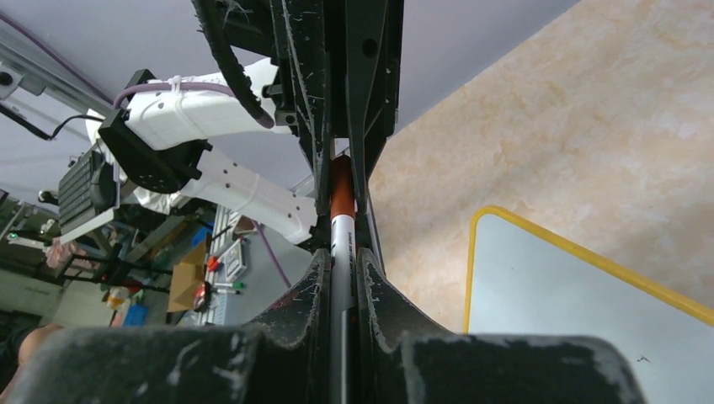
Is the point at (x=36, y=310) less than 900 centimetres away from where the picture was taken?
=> yes
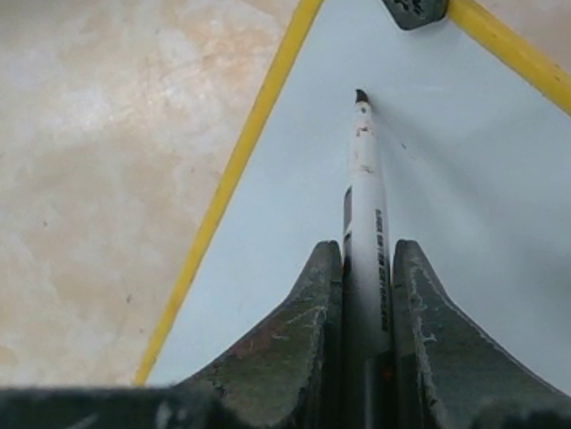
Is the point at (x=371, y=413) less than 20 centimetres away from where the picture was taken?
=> yes
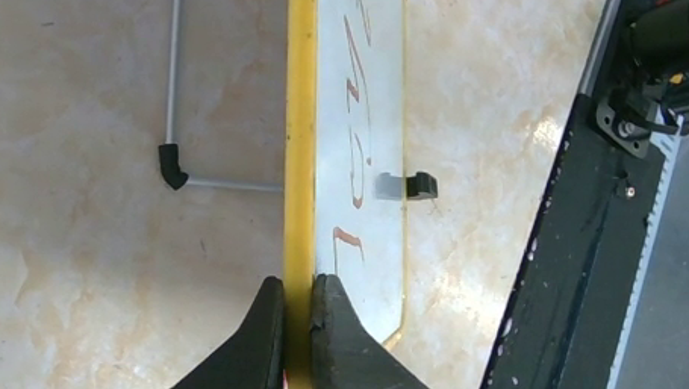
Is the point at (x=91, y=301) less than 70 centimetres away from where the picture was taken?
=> yes
